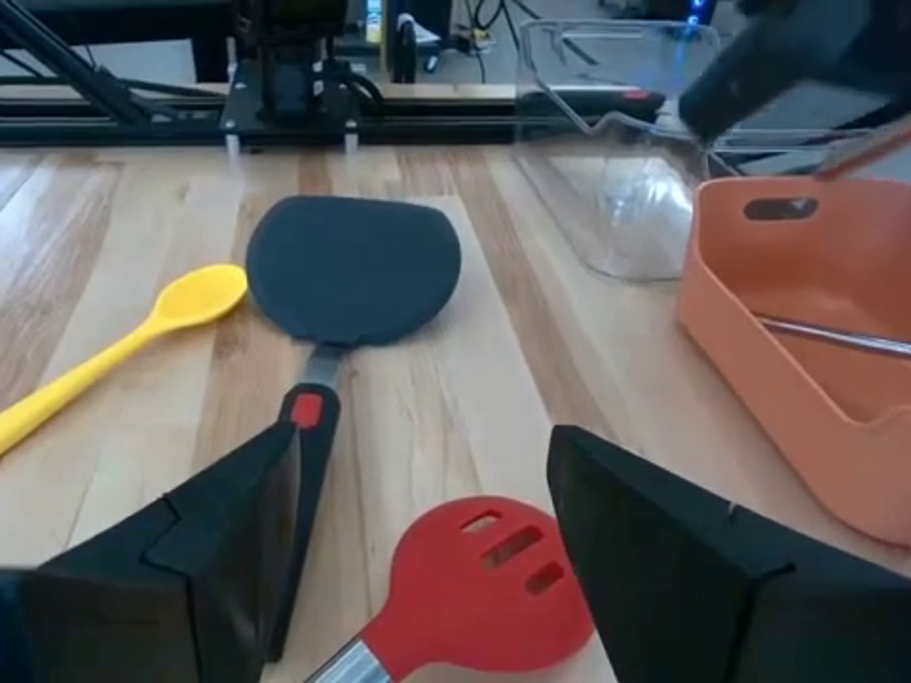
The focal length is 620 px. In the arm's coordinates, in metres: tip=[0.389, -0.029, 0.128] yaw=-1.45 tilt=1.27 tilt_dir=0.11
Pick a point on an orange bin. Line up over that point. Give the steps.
Orange bin: pixel (843, 255)
Going straight down, the gripper lands: below the image
Offset right in the image ≈ 0.281 m
Offset up in the image ≈ 0.257 m
Image right, in the arm's axes = (cos(yaw), sin(yaw)) = (cos(-1.45), sin(-1.45)) = (0.121, -0.993)
Image up, in the arm's axes = (-sin(yaw), cos(yaw)) = (0.993, 0.121)
Move = offset right * image right + offset up * image up = 0.281 * (0.121, -0.993) + 0.257 * (0.993, 0.121) = (0.289, -0.248) m
New position = tip + move = (0.389, -0.029) + (0.289, -0.248) = (0.678, -0.277) m
Length of the move = sqrt(0.289^2 + (-0.248)^2) = 0.381 m
Lined up to begin with (within 0.02 m)? 0.381 >= 0.02, so no
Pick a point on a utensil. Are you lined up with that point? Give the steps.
Utensil: pixel (205, 293)
Going straight down, the gripper lands: below the image
Offset right in the image ≈ -0.104 m
Offset up in the image ≈ 0.235 m
Image right, in the arm's axes = (cos(yaw), sin(yaw)) = (cos(-1.45), sin(-1.45)) = (0.121, -0.993)
Image up, in the arm's axes = (-sin(yaw), cos(yaw)) = (0.993, 0.121)
Move = offset right * image right + offset up * image up = -0.104 * (0.121, -0.993) + 0.235 * (0.993, 0.121) = (0.221, 0.132) m
New position = tip + move = (0.389, -0.029) + (0.221, 0.132) = (0.610, 0.103) m
Length of the move = sqrt(0.221^2 + 0.132^2) = 0.257 m
Lined up (within 0.02 m)? 0.257 >= 0.02, so no
